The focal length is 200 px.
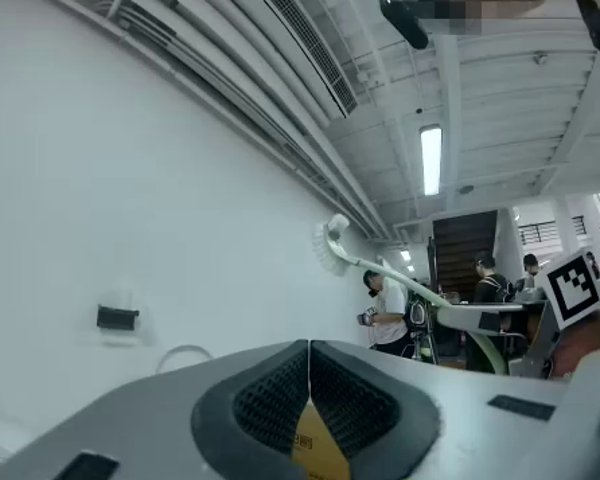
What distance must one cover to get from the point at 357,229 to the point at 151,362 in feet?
12.79

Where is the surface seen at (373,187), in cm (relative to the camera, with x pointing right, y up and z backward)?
(124.8, 90.0, -327.4)

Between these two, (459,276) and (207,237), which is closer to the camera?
(207,237)

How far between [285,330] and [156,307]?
115.5cm

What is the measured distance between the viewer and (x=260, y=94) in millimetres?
1341

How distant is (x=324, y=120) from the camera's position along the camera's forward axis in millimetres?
1685

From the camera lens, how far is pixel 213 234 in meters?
1.33

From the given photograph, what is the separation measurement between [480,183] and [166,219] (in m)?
3.99

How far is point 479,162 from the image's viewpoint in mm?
2157

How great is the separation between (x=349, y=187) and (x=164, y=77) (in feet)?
7.85

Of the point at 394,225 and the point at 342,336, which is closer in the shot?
the point at 342,336

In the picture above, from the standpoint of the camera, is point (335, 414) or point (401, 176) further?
point (401, 176)

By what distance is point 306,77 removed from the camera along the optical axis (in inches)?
52.75

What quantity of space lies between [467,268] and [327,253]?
17.723ft

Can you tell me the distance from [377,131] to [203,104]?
1853 mm

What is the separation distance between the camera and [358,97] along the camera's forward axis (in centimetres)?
172.0

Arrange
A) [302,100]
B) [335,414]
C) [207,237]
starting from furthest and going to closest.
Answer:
[302,100], [207,237], [335,414]

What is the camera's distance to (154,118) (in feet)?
3.39

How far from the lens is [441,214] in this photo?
350.4cm

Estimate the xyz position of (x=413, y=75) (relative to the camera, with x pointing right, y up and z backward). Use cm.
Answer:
(103.0, 151.2, -139.5)

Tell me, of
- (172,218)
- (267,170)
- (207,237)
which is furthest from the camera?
(267,170)

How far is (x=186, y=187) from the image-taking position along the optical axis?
1.21 m

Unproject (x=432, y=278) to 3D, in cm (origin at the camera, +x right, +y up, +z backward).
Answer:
(342.1, -102.0, -462.0)
